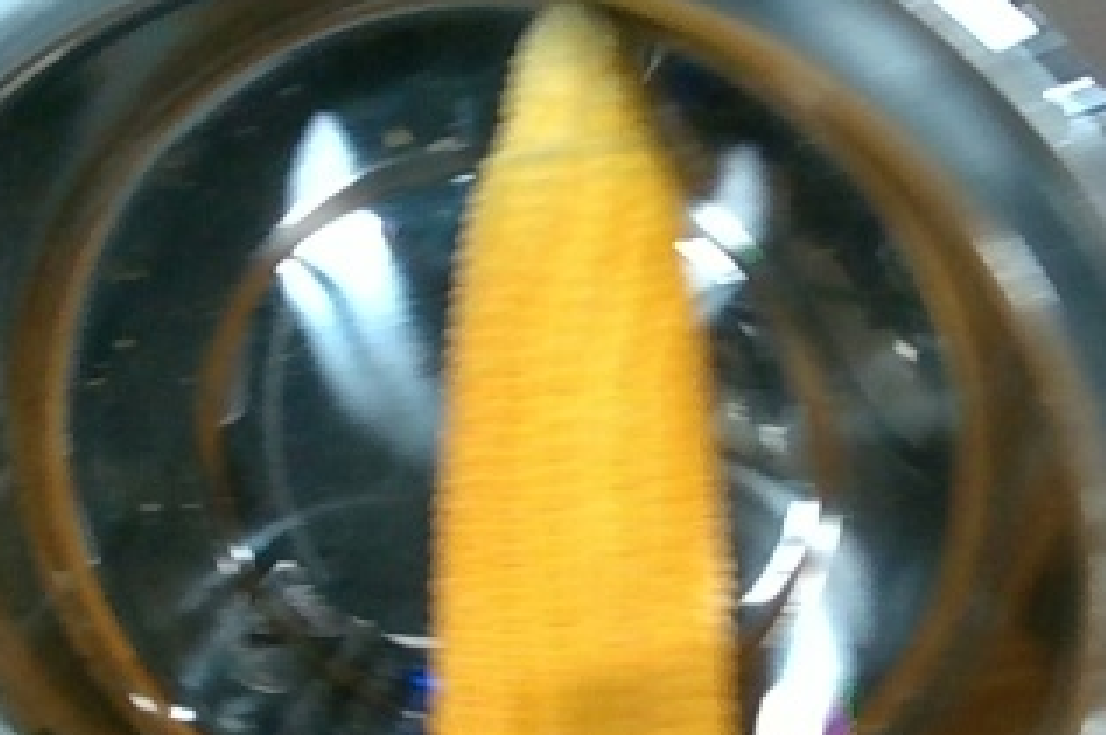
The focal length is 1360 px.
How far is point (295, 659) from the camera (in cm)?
30.1
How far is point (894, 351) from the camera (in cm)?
25.2
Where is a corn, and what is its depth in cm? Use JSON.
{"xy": [575, 579], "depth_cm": 22.3}
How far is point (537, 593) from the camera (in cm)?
22.3
